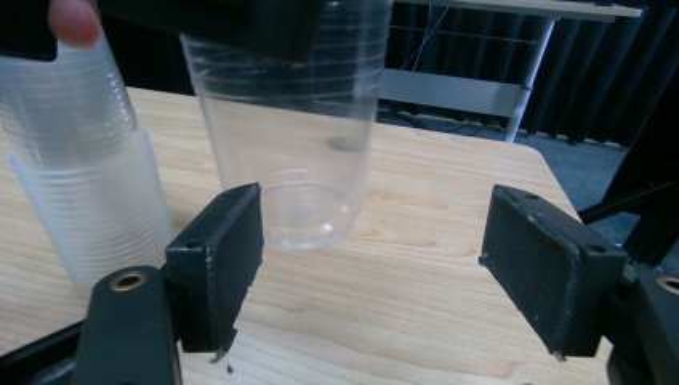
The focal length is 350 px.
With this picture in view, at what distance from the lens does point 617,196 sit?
1.19 meters

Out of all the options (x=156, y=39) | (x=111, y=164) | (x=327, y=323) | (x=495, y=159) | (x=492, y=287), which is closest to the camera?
(x=111, y=164)

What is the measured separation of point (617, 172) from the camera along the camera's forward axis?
117.0cm

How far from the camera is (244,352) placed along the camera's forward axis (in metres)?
0.20

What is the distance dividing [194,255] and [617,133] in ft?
8.37

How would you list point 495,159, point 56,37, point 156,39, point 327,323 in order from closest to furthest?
point 56,37 → point 327,323 → point 495,159 → point 156,39

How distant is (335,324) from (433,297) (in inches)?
2.88

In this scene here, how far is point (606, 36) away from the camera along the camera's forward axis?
1.77 meters

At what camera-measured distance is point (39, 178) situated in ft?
0.61

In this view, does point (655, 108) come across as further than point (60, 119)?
Yes

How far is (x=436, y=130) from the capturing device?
2.04 metres

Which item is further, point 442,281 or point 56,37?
point 442,281

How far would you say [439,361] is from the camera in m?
0.20

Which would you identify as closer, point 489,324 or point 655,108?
point 489,324

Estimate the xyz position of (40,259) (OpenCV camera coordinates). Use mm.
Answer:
(-215, 49, 249)

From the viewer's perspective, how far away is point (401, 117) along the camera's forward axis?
7.140 feet

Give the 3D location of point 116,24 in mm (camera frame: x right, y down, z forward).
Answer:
(-947, -708, 1467)

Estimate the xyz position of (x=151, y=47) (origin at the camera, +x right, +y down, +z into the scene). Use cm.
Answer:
(-81.2, -62.4, 149.6)

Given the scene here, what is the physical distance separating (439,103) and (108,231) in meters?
1.66

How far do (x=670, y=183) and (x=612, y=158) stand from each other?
975mm

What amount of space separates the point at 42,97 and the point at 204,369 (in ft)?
0.53

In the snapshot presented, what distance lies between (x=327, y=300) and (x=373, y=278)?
0.133 ft

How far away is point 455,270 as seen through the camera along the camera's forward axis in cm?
26.8
